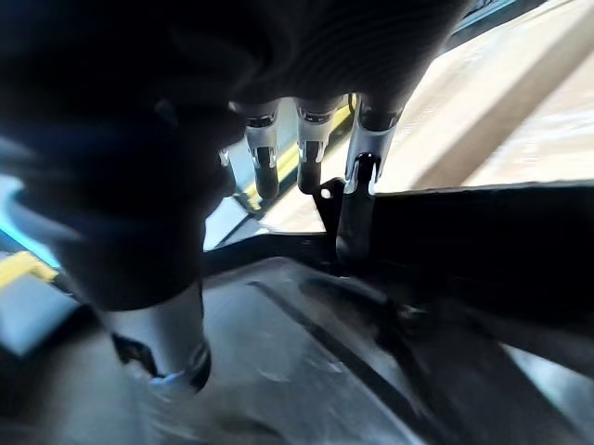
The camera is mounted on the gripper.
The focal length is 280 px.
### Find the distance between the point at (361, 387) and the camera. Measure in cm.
about 9.9cm

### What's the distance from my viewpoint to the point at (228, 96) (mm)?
about 55mm

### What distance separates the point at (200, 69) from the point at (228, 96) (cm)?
about 0.9cm

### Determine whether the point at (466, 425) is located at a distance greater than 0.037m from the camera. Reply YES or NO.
YES

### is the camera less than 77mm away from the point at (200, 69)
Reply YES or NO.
YES

